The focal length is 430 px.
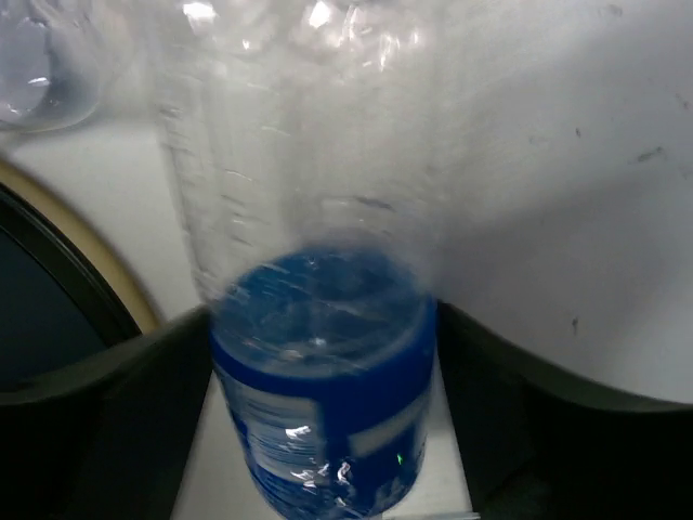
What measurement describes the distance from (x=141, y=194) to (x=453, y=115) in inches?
4.72

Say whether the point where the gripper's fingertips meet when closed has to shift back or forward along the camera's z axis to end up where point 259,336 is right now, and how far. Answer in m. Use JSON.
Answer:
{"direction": "back", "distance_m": 0.036}

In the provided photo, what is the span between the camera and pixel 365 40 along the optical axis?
117 mm

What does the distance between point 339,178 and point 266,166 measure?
0.085 feet

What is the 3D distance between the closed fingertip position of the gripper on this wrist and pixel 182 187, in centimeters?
7.2

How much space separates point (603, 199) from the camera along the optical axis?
118 millimetres

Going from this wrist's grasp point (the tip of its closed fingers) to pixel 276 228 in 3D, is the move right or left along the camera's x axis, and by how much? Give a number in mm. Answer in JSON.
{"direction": "left", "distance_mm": 19}

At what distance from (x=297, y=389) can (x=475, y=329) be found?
0.166ft

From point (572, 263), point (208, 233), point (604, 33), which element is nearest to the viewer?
point (604, 33)

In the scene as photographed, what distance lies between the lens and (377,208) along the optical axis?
13.8 centimetres

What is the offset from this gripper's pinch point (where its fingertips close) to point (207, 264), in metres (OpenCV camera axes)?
(-0.050, -0.017, 0.021)

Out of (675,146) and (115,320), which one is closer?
(675,146)

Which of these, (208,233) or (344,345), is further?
(208,233)

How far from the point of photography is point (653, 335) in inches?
5.14

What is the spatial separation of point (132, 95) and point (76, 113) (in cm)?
2.8

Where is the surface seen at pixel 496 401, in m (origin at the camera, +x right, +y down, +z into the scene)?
(0.032, 0.029, 0.090)

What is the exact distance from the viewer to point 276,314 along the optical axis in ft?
0.379

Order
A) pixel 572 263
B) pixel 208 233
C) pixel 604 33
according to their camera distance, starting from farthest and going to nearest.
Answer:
pixel 208 233 → pixel 572 263 → pixel 604 33

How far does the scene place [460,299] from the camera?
0.473 ft

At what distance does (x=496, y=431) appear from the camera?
0.090m

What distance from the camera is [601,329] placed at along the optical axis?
0.135 meters

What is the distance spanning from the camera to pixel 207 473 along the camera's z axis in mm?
239

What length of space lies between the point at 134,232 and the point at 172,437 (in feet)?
0.328

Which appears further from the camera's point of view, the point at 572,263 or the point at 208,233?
the point at 208,233

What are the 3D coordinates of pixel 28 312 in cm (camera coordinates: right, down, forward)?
(-12.6, 1.8, 16.5)

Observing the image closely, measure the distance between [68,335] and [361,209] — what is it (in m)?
0.127

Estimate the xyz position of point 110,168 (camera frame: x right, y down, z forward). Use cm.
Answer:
(-9.2, -3.8, 16.3)
